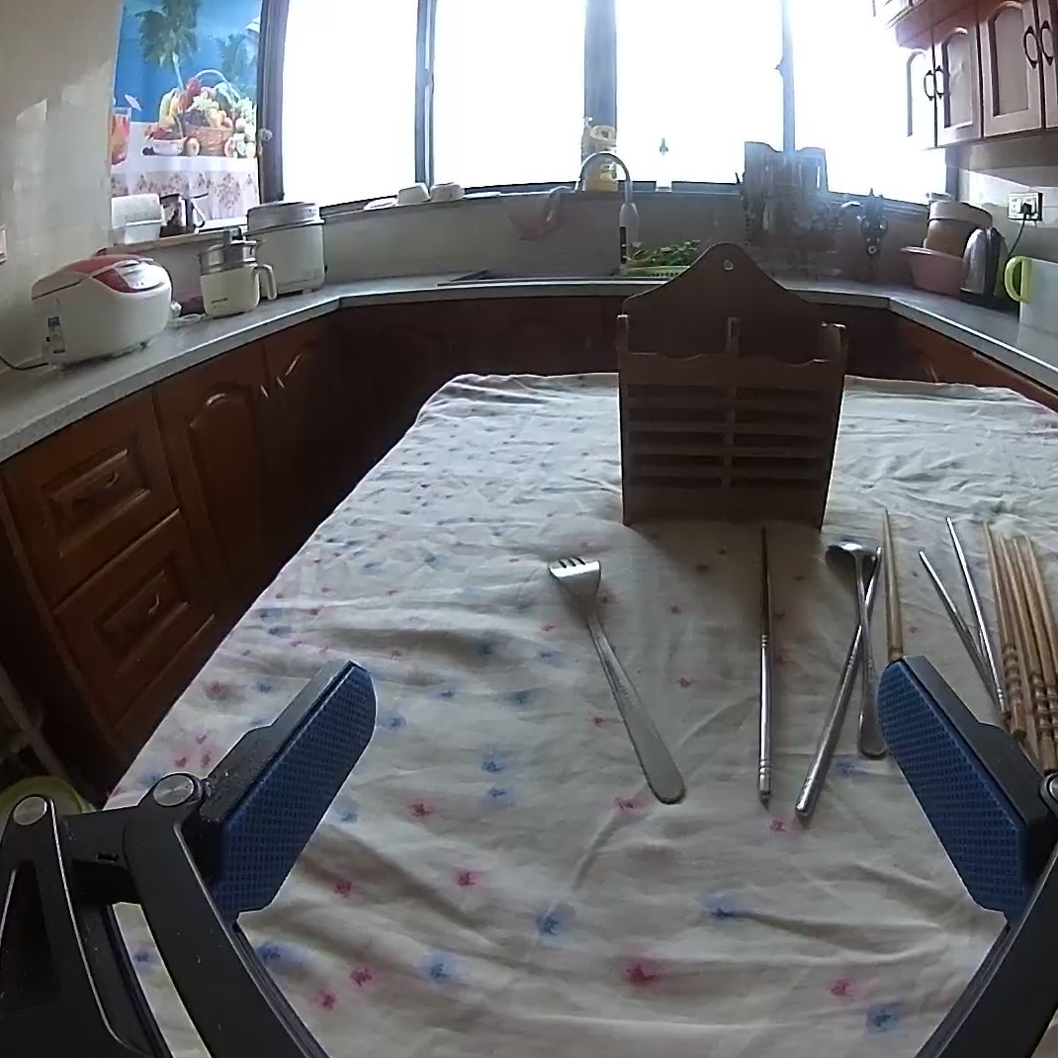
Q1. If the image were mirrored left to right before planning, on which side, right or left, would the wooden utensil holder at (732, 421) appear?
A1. left

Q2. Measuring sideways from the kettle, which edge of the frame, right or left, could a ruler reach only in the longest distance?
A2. left

